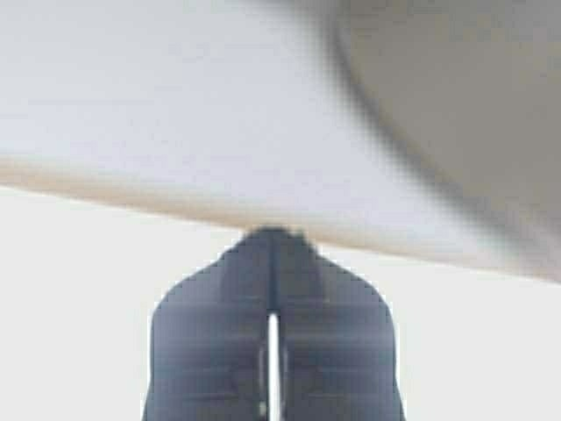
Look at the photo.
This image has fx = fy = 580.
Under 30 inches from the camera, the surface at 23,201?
yes
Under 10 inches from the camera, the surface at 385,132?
no
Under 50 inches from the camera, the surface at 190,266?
yes
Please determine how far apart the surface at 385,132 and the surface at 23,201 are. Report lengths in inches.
13.3 inches
